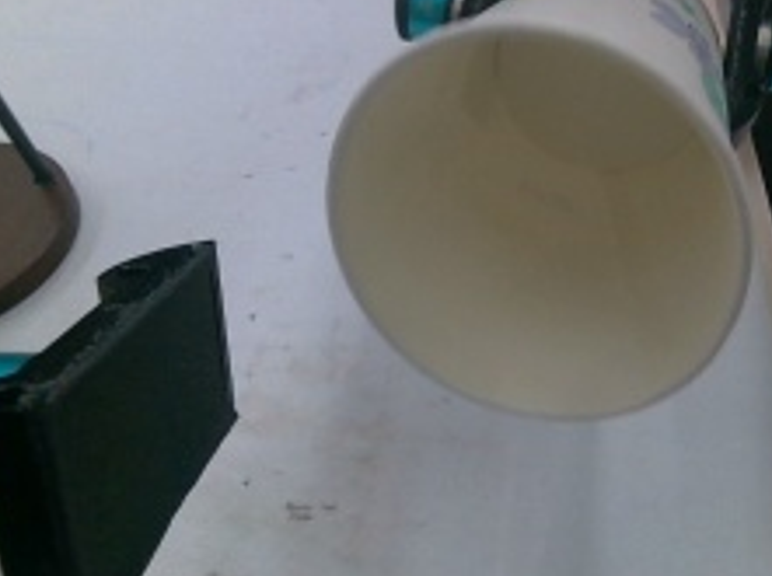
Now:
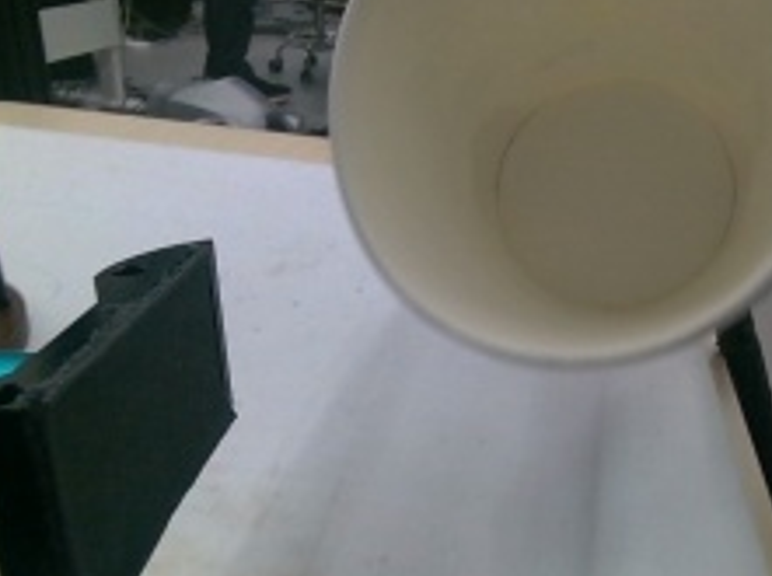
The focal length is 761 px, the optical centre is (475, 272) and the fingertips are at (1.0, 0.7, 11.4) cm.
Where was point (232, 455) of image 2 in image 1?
[295, 310]
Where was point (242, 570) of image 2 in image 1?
[325, 422]
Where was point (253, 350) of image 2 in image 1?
[290, 190]
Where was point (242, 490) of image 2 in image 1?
[312, 347]
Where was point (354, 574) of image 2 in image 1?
[423, 416]
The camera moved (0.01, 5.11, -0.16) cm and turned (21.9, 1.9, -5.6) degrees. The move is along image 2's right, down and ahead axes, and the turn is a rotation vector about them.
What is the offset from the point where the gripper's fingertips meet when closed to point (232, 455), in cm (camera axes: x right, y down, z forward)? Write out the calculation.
Same point in image 1: (295, 310)
Lens distortion: small
Corrected for the turn = (295, 310) rotated by (-21.9, -1.9, 5.6) degrees = (231, 602)
Parallax in y = 602 - 455 = 147 px
Pixels from centre = 602 - 272 = 330 px
Depth = (focal length * move down - pixels from centre * move ahead) / parallax = (761 * 5.11 - 330 * (-0.16)) / 147 = (3888.71 - (-52.8)) / 147 = 3941.51 / 147 = 26.8 cm
Right of the camera = (x - centre x) * depth / focal length = (232 - 475) * 26.8 / 761 = -8.6 cm
Down from the camera = (y - centre y) * depth / focal length = (455 - 272) * 26.8 / 761 = 6.4 cm
From the fingertips = (right, down, depth) - fingertips = (-8.6, 6.4, 26.8) - (1.0, 0.7, 11.4) = (-9.6, 5.7, 15.4) cm
Would closing now pinch that exact spot? no
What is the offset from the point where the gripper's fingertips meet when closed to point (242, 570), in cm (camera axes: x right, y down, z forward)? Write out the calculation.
Same point in image 1: (325, 422)
Lens distortion: small
Corrected for the turn = (325, 422) rotated by (-21.9, -1.9, 5.6) degrees = (239, 748)
Parallax in y = 748 - 570 = 178 px
Pixels from centre = 748 - 272 = 476 px
Depth = (focal length * move down - pixels from centre * move ahead) / parallax = (761 * 5.11 - 476 * (-0.16)) / 178 = (3888.71 - (-76.16)) / 178 = 3964.87 / 178 = 22.3 cm
Right of the camera = (x - centre x) * depth / focal length = (242 - 475) * 22.3 / 761 = -6.8 cm
Down from the camera = (y - centre y) * depth / focal length = (570 - 272) * 22.3 / 761 = 8.7 cm
From the fingertips = (right, down, depth) - fingertips = (-6.8, 8.7, 22.3) - (1.0, 0.7, 11.4) = (-7.8, 8.0, 10.9) cm
Would closing now pinch that exact spot? no
